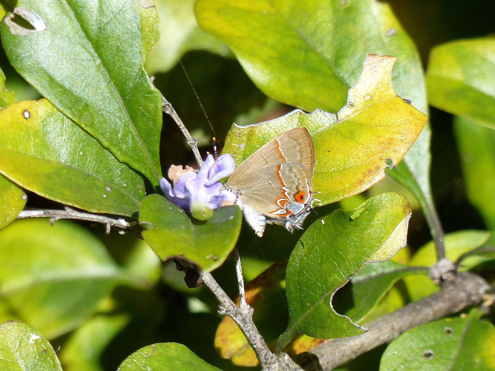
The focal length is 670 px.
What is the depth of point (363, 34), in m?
0.119
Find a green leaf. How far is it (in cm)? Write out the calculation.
Position in the image: (346, 134)
Edge pixels: (236, 164), (422, 114)
Size in the image = √((422 − 236)² + (164 − 114)²) = 193 px
True size ≈ 2.7 cm
Depth = focal length × true size ÷ size in the image = 670 × 2.7 ÷ 193 = 9.4 cm
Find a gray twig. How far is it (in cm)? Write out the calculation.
Position in the image: (85, 217)
Edge pixels: (22, 210), (142, 228)
Size in the image = √((142 − 22)² + (228 − 210)²) = 121 px
True size ≈ 1.6 cm
Depth = focal length × true size ÷ size in the image = 670 × 1.6 ÷ 121 = 8.9 cm
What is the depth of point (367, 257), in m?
0.089
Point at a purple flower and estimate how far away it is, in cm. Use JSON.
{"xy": [199, 186], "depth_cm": 8.5}
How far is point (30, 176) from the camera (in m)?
0.084
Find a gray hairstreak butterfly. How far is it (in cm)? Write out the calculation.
Position in the image: (276, 182)
Edge pixels: (254, 229), (302, 127)
Size in the image = √((302 − 254)² + (229 − 127)²) = 113 px
True size ≈ 1.6 cm
Depth = focal length × true size ÷ size in the image = 670 × 1.6 ÷ 113 = 9.5 cm
